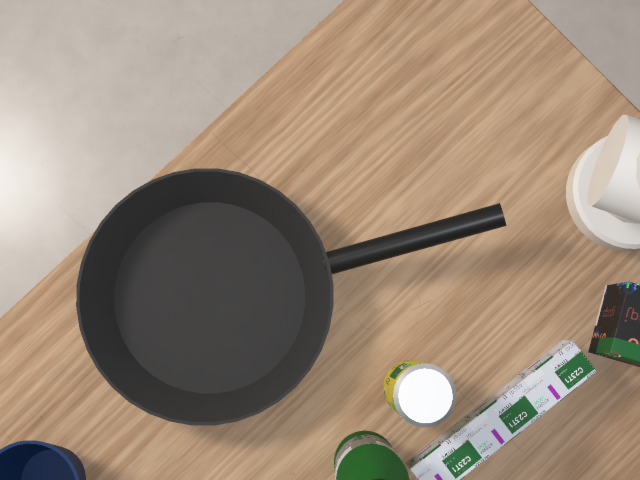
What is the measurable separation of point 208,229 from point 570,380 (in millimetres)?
372

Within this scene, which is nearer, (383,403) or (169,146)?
(383,403)

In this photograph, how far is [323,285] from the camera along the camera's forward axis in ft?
3.061

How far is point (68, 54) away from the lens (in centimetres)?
168.5

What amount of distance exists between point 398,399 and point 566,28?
1.060 meters

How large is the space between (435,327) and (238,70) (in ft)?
2.784

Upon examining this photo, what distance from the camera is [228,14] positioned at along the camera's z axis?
169.3 cm

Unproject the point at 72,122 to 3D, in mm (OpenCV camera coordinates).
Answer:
(-419, -199, 1674)

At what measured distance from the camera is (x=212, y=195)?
962 mm

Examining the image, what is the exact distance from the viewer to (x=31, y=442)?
87.3cm

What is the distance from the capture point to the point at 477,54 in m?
0.990

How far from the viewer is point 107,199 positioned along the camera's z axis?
1661 millimetres

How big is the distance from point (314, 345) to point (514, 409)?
19.4 centimetres

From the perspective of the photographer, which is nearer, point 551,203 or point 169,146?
point 551,203

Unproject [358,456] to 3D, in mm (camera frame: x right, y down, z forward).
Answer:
(31, 176, 806)

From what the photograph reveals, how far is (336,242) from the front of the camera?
97.2 centimetres
